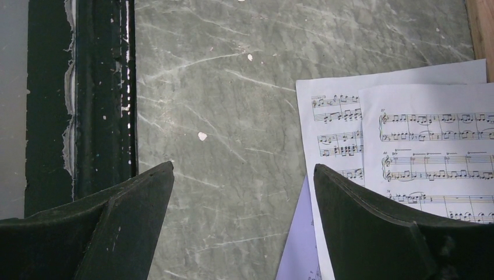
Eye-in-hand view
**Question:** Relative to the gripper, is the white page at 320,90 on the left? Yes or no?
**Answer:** no

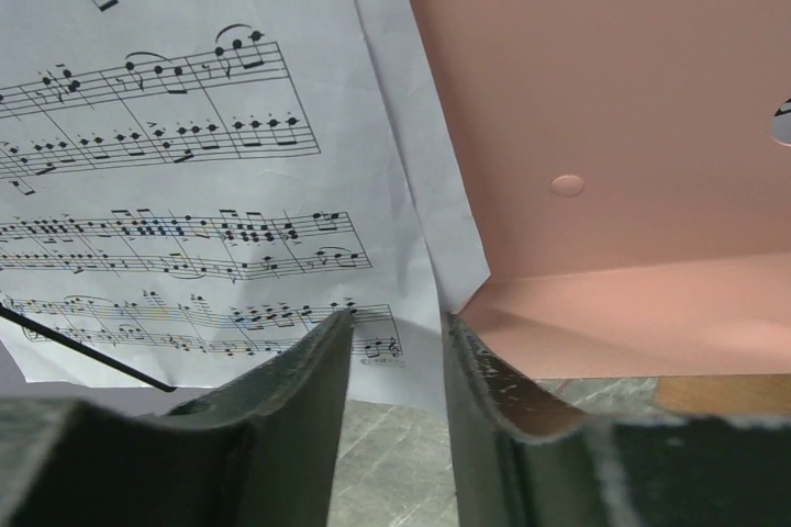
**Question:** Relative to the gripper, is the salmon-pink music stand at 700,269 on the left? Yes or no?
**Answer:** no

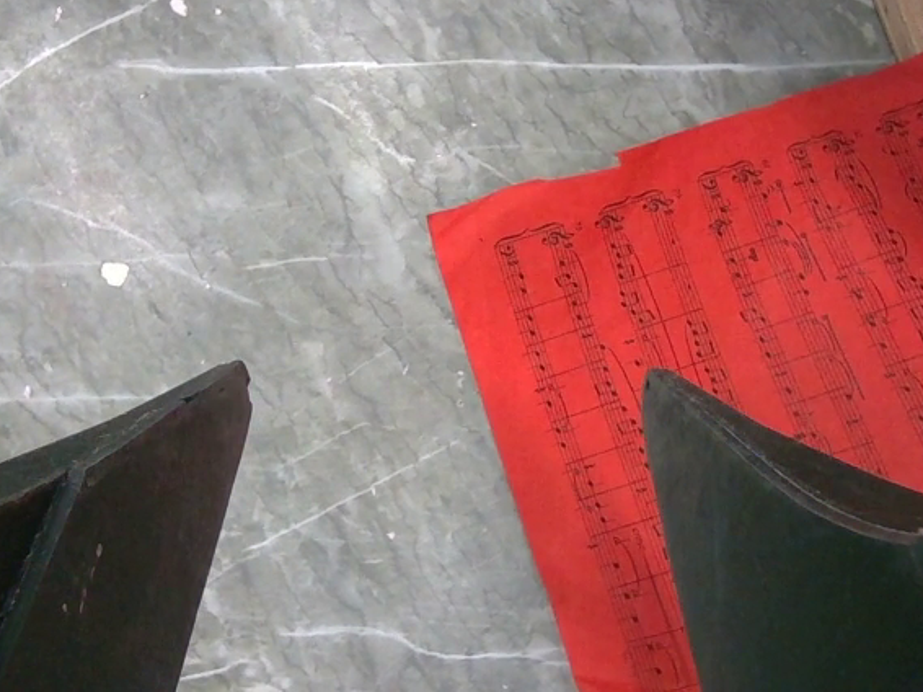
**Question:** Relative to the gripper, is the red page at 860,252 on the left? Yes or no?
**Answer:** no

